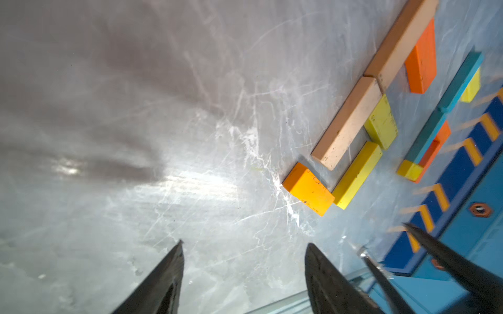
How far ahead of the fingertips is the tan bar at (365, 95), measured along the gripper's pointing direction, in cm? Roughly is fine.
11
How far must I translate sideways so my jaws align with the tan bar at (365, 95), in cm? Roughly is fine. Positive means right.
11
lateral/vertical alignment correction for the orange block at (421, 60)
(Unit: cm) Roughly is fine. Use signs: + is right and down.
(20, -9)
In the wrist camera, up or down from the end effector centerline, how far is the tan bar at (365, 95), in cm? Roughly is fine. Positive means down.
-6
How much approach distance remains between the fingertips and the orange block at (421, 60), in cm? Roughly is fine.
15
